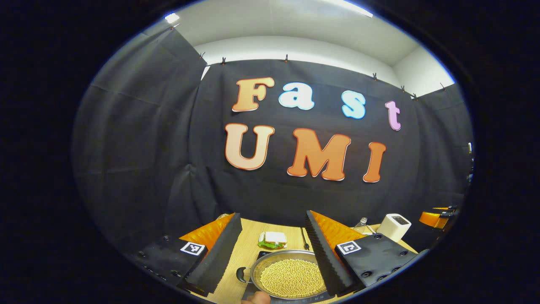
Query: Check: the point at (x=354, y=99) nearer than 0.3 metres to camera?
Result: No.
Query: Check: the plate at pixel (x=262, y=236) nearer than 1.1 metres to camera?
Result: Yes.
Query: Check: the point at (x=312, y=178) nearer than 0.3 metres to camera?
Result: No.
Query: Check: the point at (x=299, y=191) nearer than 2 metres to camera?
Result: Yes.
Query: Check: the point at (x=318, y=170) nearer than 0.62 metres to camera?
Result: No.
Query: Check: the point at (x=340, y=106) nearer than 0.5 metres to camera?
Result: No.
